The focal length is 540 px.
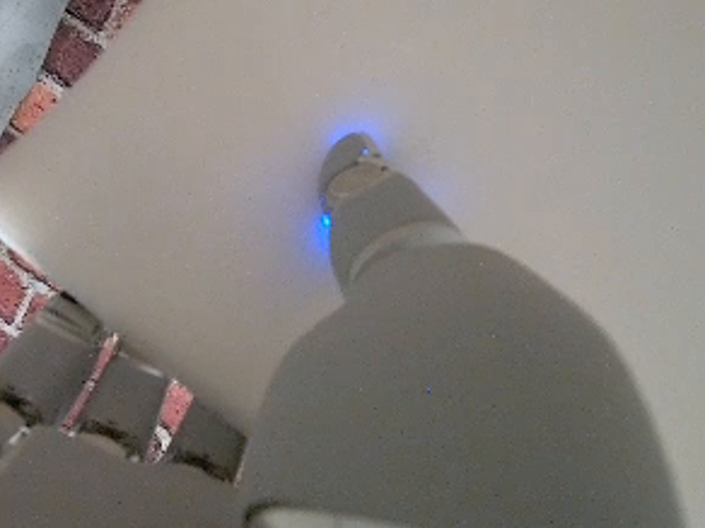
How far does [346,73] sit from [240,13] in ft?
0.11

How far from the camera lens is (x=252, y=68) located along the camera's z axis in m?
0.15

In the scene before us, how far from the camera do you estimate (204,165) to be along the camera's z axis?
143 mm

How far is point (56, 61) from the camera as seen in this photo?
62.0 cm

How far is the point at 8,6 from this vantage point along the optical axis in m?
0.64

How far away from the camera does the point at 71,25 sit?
0.62 meters

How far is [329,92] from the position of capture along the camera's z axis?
154 millimetres

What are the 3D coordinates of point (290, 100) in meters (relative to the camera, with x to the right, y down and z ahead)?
(-0.018, -0.041, 0.152)

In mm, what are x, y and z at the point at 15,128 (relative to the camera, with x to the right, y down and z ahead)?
(-416, -158, 617)

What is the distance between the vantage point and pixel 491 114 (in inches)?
6.41

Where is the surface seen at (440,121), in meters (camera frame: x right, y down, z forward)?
(0.022, -0.034, 0.160)

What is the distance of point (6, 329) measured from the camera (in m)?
0.62

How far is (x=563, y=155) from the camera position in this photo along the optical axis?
0.543ft
